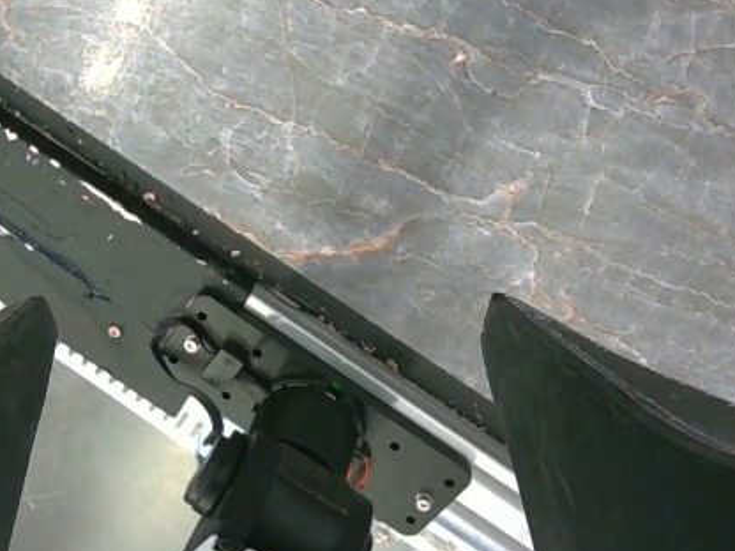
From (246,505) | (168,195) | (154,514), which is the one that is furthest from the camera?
(154,514)

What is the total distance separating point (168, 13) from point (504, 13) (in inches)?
6.77

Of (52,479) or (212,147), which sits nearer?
(212,147)

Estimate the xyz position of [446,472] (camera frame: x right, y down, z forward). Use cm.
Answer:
(4.6, 11.9, 47.9)

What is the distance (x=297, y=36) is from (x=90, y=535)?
0.406 m

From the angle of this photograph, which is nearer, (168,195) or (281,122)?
(281,122)

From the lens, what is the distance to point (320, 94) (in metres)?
0.395

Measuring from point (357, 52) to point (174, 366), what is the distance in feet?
0.745

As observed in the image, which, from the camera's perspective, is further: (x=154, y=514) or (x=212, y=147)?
(x=154, y=514)

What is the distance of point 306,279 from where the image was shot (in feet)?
1.469

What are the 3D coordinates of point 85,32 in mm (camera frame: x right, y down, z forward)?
(-156, -134, 398)

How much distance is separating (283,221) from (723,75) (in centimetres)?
23.0

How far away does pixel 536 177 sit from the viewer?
39.8 centimetres

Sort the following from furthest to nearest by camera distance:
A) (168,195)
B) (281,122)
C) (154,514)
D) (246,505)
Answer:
(154,514) → (168,195) → (281,122) → (246,505)

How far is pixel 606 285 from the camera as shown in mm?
419

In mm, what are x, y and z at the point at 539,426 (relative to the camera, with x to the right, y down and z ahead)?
(26, 23, 125)

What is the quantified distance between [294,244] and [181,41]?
12.9cm

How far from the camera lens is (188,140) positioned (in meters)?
0.417

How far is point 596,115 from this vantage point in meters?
0.381

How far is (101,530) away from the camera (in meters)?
0.560

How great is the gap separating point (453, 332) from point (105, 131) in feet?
0.759

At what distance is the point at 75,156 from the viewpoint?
448 mm

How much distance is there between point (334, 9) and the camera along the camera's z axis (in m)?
0.375
